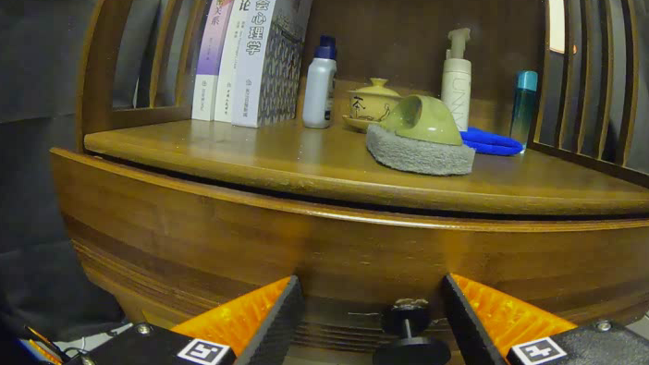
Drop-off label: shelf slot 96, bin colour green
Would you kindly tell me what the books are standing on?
The wooden shelf
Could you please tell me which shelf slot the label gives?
The label gives shelf slot 96.
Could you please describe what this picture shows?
A gripper with orange-lined fingers faces a curved wooden cabinet with a dark knob, with household items standing on the surface above it.
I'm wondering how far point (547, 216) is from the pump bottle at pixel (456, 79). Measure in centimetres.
30.0 centimeters
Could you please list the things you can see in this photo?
Books, bottles, a lidded cup, a scrub brush, a blue loop, a wooden shelf, a dark knob and gripper fingers
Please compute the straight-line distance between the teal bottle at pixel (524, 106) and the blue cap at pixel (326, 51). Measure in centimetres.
30.0 centimeters
